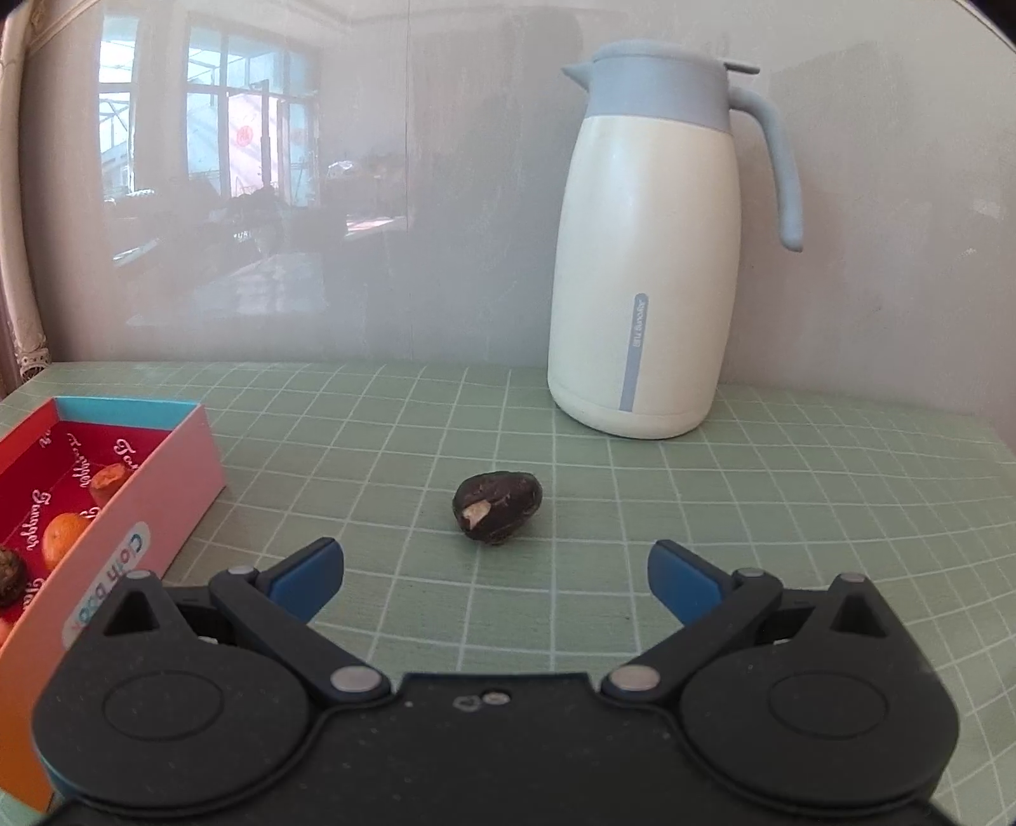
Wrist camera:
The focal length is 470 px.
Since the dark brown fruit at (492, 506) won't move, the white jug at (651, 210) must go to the left in the image to meet it.
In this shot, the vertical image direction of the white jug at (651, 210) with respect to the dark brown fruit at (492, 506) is up.
